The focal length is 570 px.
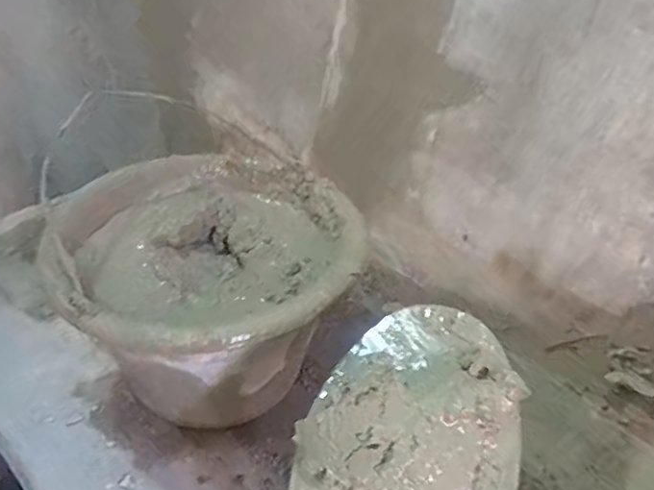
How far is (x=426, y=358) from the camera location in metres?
0.316

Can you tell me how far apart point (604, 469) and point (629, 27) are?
35.2cm

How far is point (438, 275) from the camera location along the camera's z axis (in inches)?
23.81

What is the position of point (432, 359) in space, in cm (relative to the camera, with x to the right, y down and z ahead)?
(5.8, 6.3, 31.5)

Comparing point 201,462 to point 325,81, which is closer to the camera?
point 201,462

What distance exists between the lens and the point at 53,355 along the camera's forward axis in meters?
0.541

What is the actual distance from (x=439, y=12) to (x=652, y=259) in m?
0.272

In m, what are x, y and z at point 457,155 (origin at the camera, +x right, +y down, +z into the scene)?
(0.122, -0.085, 0.549)

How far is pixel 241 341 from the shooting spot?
1.192ft

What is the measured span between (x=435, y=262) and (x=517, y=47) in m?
0.223

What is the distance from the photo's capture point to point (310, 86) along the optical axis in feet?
2.171

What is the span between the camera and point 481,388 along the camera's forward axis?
11.51 inches

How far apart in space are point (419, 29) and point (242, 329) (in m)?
0.329

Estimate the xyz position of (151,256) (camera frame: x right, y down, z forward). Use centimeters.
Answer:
(-14.8, 0.9, 47.2)

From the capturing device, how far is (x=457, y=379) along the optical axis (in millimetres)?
294

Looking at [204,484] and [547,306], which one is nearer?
[204,484]

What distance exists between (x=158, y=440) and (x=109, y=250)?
0.555 feet

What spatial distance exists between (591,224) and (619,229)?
2.2 centimetres

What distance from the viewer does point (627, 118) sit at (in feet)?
1.455

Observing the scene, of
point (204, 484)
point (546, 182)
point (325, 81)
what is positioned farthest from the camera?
point (325, 81)

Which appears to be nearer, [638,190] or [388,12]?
[638,190]

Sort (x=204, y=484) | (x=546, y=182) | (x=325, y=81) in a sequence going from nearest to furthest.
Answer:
(x=204, y=484), (x=546, y=182), (x=325, y=81)

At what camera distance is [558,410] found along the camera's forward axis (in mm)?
529
